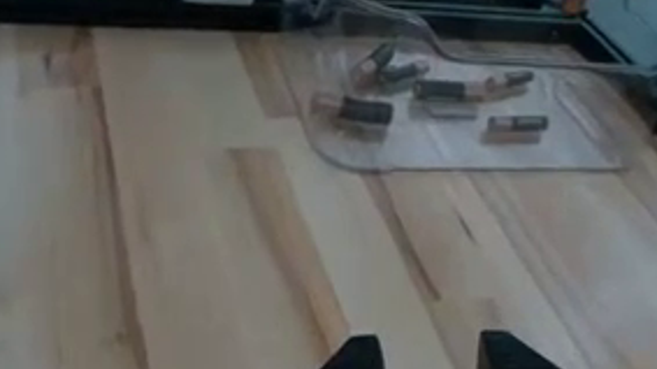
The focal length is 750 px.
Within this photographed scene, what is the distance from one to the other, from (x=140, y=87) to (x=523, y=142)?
23.6 centimetres

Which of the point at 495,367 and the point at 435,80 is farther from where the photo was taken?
the point at 435,80

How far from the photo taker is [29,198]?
14.49 inches

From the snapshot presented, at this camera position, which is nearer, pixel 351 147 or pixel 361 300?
pixel 361 300

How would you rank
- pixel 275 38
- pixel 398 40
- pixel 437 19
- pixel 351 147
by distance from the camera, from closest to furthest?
pixel 398 40, pixel 351 147, pixel 275 38, pixel 437 19

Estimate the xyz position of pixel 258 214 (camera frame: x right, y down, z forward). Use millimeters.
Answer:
(-36, 16, 394)

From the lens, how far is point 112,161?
40.2 centimetres

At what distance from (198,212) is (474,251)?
0.487ft

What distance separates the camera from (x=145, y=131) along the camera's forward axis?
427 millimetres

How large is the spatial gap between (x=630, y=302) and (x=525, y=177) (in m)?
0.105

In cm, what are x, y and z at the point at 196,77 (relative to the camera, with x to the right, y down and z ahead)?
(-8.2, -6.6, 47.9)

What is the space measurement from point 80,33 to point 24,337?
24.3 centimetres

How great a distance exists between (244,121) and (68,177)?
0.112 metres

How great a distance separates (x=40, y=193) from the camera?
1.222 ft

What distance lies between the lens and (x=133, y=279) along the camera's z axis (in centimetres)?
34.3

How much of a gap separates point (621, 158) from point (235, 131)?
0.828 ft

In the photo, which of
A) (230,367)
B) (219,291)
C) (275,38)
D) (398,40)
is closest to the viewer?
(230,367)

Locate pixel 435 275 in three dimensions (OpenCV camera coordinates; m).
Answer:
(0.055, 0.047, 0.388)

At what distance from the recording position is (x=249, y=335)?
1.093ft

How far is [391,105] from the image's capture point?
0.438 m

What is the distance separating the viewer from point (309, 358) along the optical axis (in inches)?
12.98

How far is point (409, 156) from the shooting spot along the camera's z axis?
0.463 m

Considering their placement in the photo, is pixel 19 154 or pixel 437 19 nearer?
pixel 19 154
